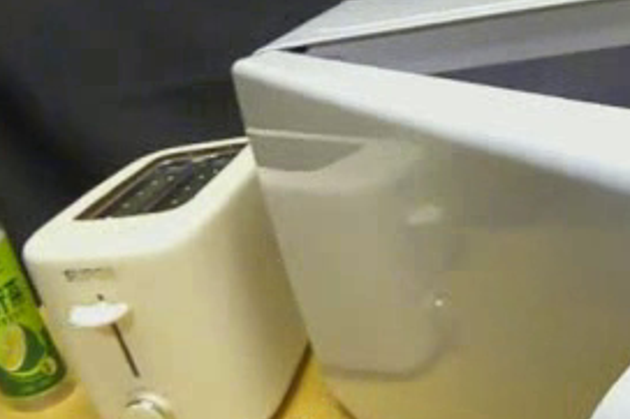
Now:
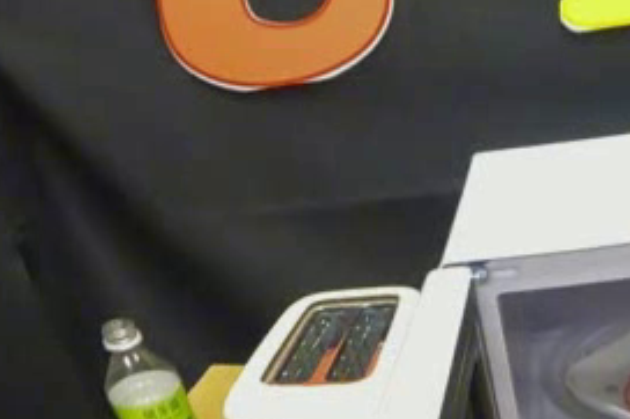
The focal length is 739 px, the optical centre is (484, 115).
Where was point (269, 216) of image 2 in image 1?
[141, 92]
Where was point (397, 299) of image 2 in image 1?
[240, 147]
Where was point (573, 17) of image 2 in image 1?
out of view
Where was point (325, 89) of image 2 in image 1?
out of view
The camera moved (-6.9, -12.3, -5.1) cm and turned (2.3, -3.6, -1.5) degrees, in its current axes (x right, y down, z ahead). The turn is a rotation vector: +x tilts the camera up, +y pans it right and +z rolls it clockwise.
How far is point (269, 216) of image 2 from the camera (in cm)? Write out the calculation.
Match in image 1: (141, 92)
Lens distortion: too large to triangulate
Estimated depth: about 76.5 cm
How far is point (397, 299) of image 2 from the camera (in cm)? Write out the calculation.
Match in image 1: (240, 147)
Lens distortion: too large to triangulate
Estimated depth: about 55.8 cm
